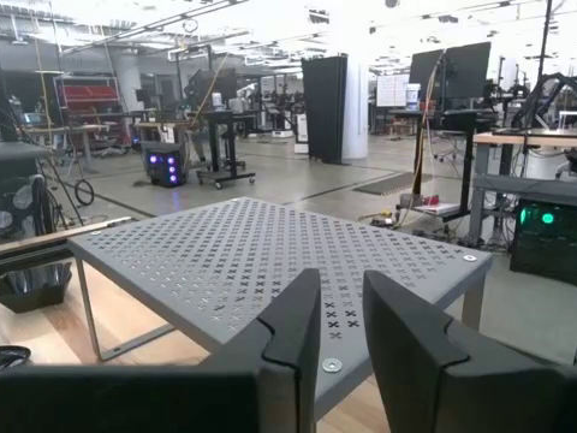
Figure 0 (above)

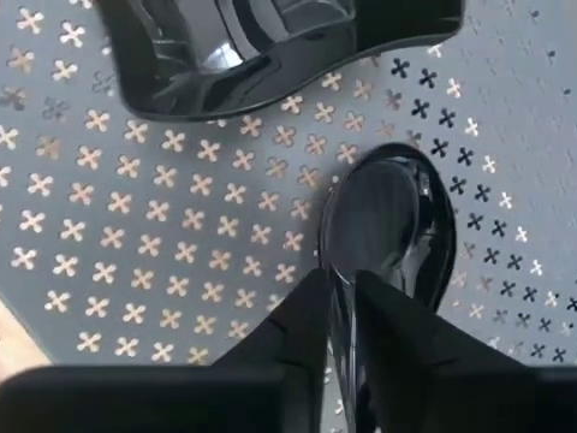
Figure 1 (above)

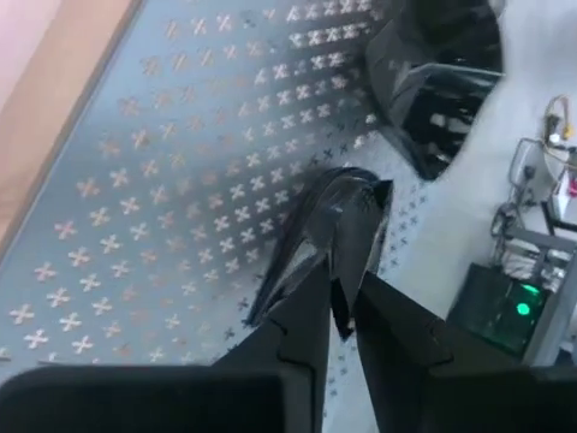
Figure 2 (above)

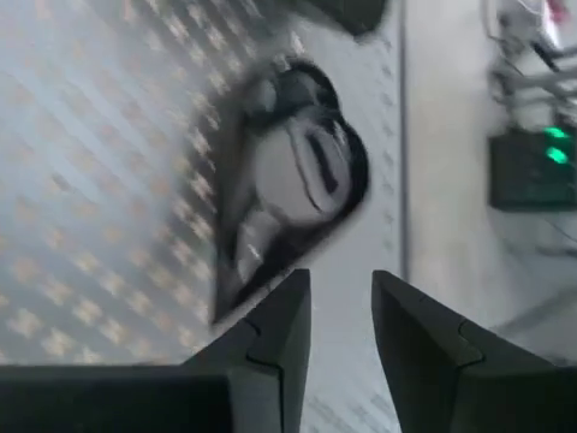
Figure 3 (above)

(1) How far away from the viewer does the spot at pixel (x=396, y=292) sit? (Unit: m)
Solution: 0.09 metres.
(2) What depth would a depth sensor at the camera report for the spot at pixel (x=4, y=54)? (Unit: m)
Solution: 0.11 metres.
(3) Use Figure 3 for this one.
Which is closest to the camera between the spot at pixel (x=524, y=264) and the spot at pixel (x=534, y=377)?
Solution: The spot at pixel (x=534, y=377).
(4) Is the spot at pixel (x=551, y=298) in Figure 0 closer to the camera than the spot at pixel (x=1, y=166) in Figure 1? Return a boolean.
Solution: False
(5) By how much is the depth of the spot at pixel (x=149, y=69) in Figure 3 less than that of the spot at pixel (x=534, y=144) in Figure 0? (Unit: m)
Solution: 2.32 metres.
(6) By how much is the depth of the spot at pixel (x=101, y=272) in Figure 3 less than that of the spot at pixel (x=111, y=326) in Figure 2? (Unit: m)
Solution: 0.03 metres.
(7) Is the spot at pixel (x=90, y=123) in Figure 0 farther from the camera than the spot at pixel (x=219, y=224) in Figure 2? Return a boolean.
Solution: True
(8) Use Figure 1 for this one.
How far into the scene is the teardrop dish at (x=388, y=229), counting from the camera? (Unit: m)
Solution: 0.13 metres.
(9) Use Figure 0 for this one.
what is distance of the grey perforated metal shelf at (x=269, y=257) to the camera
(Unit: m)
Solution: 0.31 metres.
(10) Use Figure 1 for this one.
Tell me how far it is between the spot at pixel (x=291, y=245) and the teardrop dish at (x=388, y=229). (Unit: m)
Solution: 0.03 metres.
